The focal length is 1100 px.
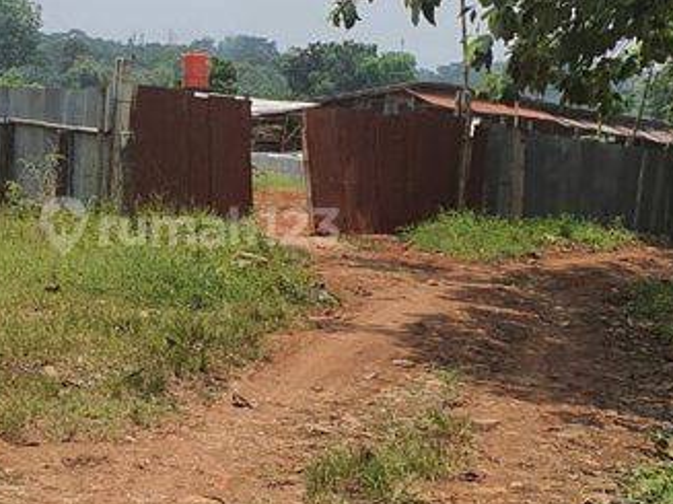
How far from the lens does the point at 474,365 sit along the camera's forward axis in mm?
7392

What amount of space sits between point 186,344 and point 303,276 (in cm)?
268

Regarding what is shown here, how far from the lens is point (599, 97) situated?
11.5 m

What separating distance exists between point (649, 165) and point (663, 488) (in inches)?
502

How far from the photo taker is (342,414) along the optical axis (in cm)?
603

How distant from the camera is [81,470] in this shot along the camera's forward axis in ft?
15.6

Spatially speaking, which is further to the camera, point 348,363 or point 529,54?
point 529,54

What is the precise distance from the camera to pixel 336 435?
564 cm

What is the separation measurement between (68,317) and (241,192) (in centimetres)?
568

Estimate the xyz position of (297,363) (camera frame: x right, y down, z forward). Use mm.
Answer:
(-256, 711, 7064)

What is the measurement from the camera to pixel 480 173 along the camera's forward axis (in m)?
15.2

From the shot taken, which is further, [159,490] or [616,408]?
[616,408]

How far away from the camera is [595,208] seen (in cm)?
1613

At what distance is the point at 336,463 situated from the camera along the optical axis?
4918 millimetres

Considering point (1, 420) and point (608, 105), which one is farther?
point (608, 105)

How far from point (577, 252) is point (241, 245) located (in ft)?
16.6

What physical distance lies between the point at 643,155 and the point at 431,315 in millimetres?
8882

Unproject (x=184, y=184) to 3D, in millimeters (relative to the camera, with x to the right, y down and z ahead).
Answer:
(-1689, -754, 12063)

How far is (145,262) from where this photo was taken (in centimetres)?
921

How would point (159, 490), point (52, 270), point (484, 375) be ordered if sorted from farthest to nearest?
1. point (52, 270)
2. point (484, 375)
3. point (159, 490)

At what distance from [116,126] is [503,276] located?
14.2 ft

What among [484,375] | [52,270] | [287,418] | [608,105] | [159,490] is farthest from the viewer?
[608,105]

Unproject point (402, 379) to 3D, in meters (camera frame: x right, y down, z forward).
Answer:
(0.39, 0.78, 6.83)
